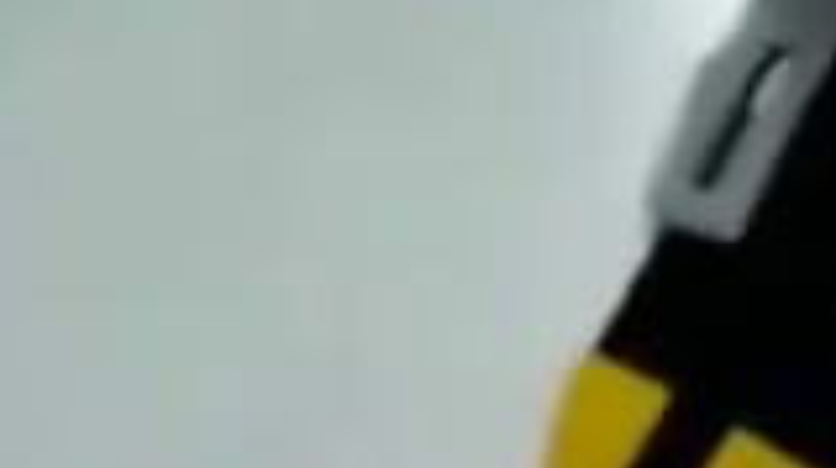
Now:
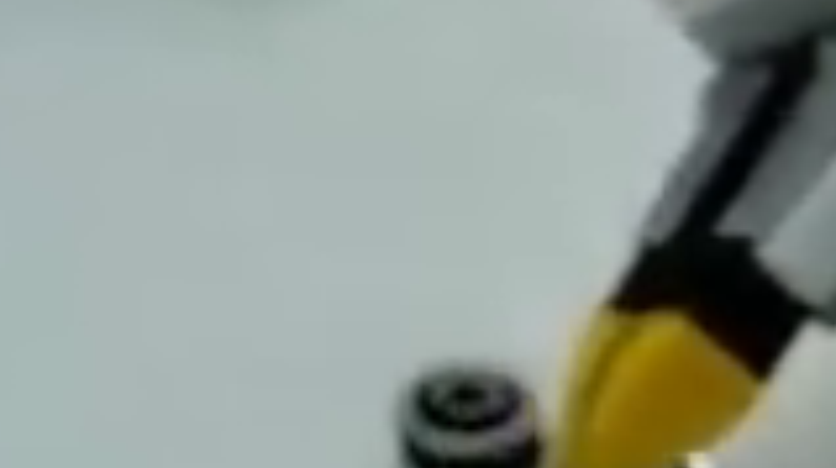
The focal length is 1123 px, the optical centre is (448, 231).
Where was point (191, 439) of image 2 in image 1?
out of view
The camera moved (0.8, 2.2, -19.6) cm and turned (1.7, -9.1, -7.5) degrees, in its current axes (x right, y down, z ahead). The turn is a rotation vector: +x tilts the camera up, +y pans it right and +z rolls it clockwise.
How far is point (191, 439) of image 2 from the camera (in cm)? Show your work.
In image 1: out of view, so can't triangulate
Depth ≈ 33.4 cm
